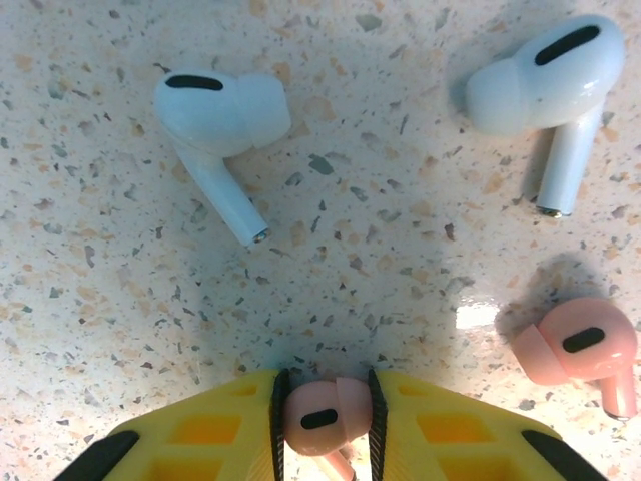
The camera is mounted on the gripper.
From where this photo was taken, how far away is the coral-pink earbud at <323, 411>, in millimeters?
83

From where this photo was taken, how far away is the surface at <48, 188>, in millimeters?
81

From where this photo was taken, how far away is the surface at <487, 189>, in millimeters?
77

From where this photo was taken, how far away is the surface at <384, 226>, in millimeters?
80

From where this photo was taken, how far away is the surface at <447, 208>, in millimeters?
78

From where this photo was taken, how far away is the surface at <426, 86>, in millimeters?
71

